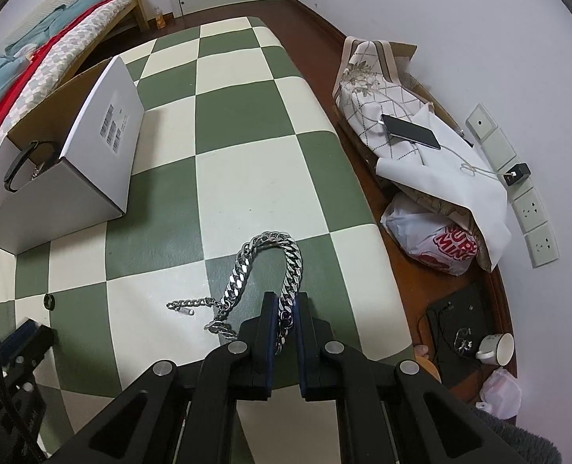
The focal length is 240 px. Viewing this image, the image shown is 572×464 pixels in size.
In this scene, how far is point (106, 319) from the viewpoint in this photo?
0.120 metres

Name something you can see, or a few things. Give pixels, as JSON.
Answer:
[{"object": "silver chain bracelet", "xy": [292, 268]}]

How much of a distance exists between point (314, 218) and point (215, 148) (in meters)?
0.089

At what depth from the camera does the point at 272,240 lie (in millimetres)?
140

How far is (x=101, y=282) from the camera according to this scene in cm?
12.8

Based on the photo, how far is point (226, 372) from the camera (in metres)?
0.060

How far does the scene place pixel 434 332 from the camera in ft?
1.643

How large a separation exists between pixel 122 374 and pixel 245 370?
0.109m

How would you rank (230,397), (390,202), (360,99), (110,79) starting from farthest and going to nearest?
(390,202), (360,99), (110,79), (230,397)

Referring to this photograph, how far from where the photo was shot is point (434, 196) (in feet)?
1.320

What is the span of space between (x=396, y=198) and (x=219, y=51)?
0.526 metres

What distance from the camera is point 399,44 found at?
48.1 cm

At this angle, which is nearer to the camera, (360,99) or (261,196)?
(261,196)

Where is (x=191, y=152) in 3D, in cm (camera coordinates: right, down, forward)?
(-7.0, -5.9, 16.5)

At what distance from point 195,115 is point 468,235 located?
508 mm

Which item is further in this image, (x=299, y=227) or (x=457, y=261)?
(x=457, y=261)

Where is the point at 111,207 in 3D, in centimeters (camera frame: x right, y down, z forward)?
(-11.6, -1.7, 13.1)

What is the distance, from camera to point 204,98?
18.9 centimetres
